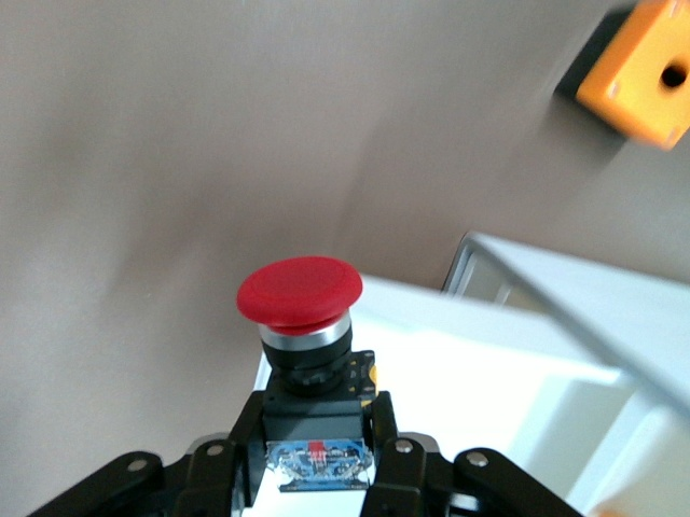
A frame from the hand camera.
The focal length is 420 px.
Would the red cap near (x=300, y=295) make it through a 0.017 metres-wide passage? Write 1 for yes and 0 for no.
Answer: 0
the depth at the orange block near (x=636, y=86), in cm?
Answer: Estimated at 29.5 centimetres.
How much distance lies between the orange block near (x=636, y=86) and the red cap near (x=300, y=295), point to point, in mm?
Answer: Estimated: 308 millimetres.
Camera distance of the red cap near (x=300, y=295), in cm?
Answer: 12.6 centimetres.
